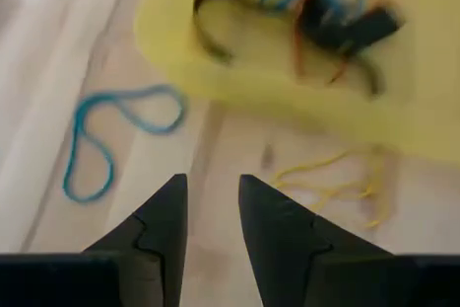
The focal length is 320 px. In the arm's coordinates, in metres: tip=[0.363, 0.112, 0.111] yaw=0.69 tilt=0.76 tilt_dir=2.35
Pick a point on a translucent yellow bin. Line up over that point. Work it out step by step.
Translucent yellow bin: at (430, 117)
Where the gripper would land: (216, 225)
Gap right in the image ≈ 0.145 m
Gap up in the image ≈ 0.064 m
Image right, in the arm's axes = (cos(yaw), sin(yaw)) = (cos(0.69), sin(0.69)) = (0.771, 0.637)
Image up, in the arm's axes = (-sin(yaw), cos(yaw)) = (-0.637, 0.771)
Move = gap right * image right + gap up * image up = 0.145 * (0.771, 0.637) + 0.064 * (-0.637, 0.771) = (0.071, 0.142) m
Target = tip + move = (0.363, 0.112) + (0.071, 0.142) = (0.434, 0.254) m
Distance to move = sqrt(0.071^2 + 0.142^2) = 0.159 m
Lined up to begin with (within 0.02 m)? 0.159 >= 0.02, so no
